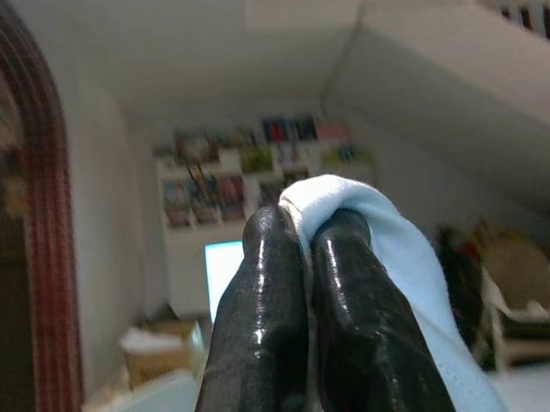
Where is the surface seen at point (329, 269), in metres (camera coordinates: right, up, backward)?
(0.010, -0.012, -0.068)

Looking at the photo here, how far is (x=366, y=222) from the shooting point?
96 millimetres

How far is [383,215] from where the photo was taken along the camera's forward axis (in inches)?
3.98

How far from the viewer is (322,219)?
8.4 cm

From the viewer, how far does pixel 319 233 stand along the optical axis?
8.1 centimetres

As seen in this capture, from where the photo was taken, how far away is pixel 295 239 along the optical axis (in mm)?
78

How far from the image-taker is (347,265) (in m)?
0.067

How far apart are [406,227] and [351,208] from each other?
23 mm

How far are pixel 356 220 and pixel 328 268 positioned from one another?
0.081ft

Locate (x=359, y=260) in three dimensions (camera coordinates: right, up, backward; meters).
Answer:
(0.016, -0.010, -0.068)

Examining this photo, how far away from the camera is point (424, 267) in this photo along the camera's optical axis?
100mm

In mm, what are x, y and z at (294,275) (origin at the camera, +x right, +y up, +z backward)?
(3, -13, -67)

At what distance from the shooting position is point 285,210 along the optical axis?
8.5 centimetres

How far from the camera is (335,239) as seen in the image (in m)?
0.075
